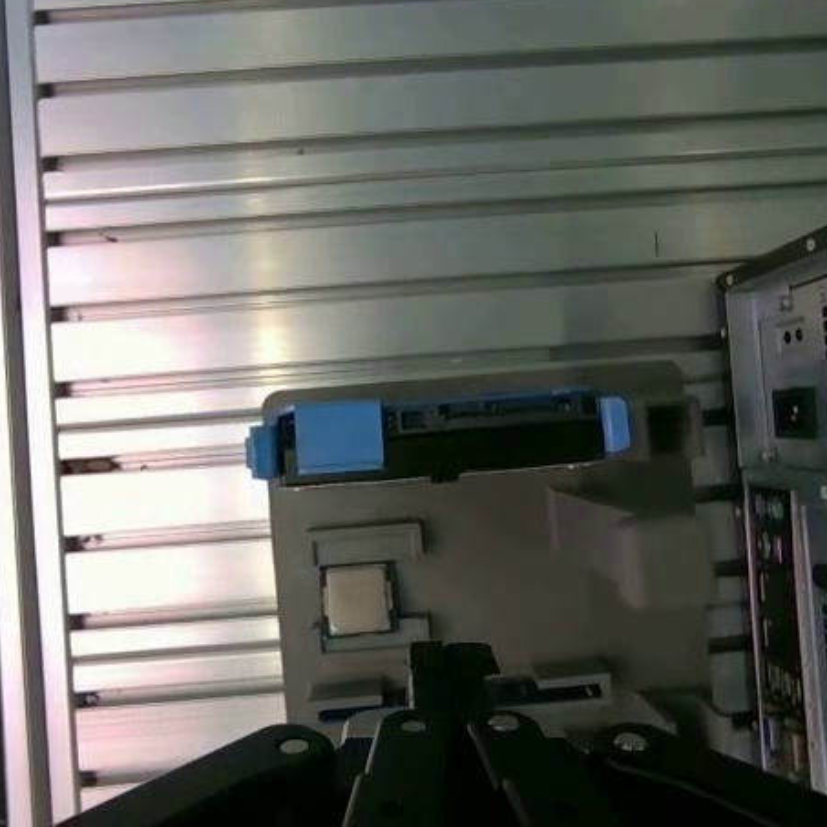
Q: For a two-finger grasp, how wide is the small square processor chip near x=353, y=597 (millimetres)? Leave out the unit.
A: 34
Q: What's the as-the-crow-flies distance from the ribbed metal table near x=369, y=170 to the disk near x=440, y=437 (millimetres)? Leave out the unit.
A: 212
Q: What's nearer the camera in this picture, the ribbed metal table near x=369, y=170 or the disk near x=440, y=437?
A: disk
Q: Find the distance between the small square processor chip near x=353, y=597 and the camera. [millimetres] Leave out the unit.
A: 358
